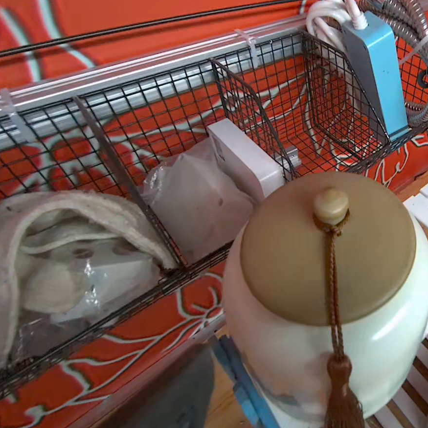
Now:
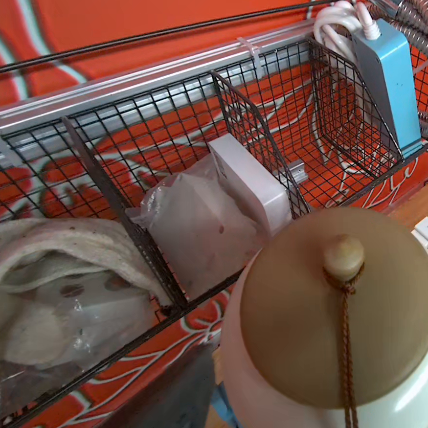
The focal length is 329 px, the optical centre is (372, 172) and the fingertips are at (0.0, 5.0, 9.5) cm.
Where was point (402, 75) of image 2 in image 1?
[388, 63]
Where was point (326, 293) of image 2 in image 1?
[315, 235]
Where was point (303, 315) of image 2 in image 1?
[295, 252]
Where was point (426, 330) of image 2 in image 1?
[403, 266]
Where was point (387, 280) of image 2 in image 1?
[369, 227]
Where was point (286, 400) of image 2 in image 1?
[280, 321]
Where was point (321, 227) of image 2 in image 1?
[311, 183]
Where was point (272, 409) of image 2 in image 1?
[268, 329]
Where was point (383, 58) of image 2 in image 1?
[370, 46]
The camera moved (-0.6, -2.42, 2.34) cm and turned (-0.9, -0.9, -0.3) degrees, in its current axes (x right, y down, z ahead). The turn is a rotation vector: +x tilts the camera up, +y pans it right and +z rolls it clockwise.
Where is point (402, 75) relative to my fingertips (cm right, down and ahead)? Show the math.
Same point in image 1: (388, 63)
Lens distortion: small, but non-square pixels can throw off triangulation
Estimated depth ≈ 31.3 cm
Right of the camera ≈ 2.9 cm
Down from the camera ≈ -8.7 cm
From the fingertips = (right, down, depth) - fingertips = (2.9, -8.7, 31.3) - (0.0, 5.0, 9.5) = (2.9, -13.7, 21.8) cm
Between the fingers? no
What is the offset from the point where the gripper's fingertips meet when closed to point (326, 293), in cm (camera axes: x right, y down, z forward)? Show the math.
Same point in image 1: (315, 235)
Lens distortion: small
Corrected for the turn = (315, 235) rotated by (0.9, 0.9, 0.3) degrees = (320, 229)
Shift in y = 229 - 293 = -64 px
Pixels from centre = 229 - 172 = 57 px
Depth = (focal length × move down - pixels from centre × move ahead) / shift = (329 × (-2.42) - 57 × 2.34) / (-64) = (-796.18 - 133.38) / (-64) = -929.56 / (-64) = 14.5 cm
Right of the camera ≈ -2.0 cm
Down from the camera ≈ 5.0 cm
From the fingertips = (right, down, depth) - fingertips = (-2.0, 5.0, 14.5) - (0.0, 5.0, 9.5) = (-2.0, 0.0, 5.0) cm
Between the fingers? no
